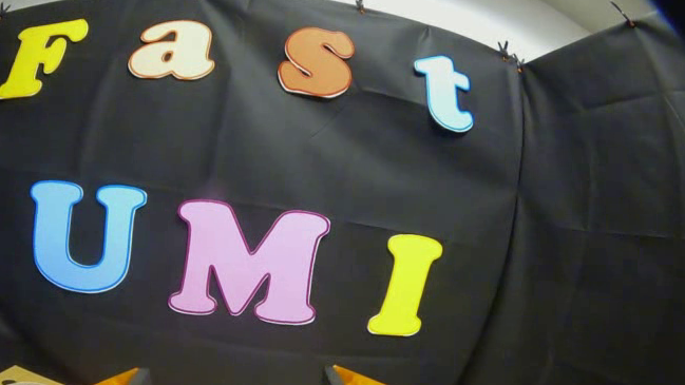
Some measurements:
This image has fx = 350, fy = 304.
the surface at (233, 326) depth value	73.4cm
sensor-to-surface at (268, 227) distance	79.5cm
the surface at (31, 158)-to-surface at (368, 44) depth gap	31.2cm
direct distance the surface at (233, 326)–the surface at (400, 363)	48.5cm
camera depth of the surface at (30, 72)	67.0cm
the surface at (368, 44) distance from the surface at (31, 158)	102.9cm
